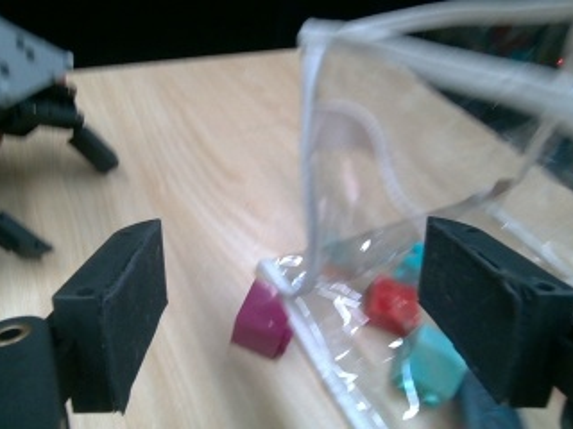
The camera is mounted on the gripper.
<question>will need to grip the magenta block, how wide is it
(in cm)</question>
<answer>3.2 cm.</answer>
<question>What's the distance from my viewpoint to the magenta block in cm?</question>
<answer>22.4 cm.</answer>
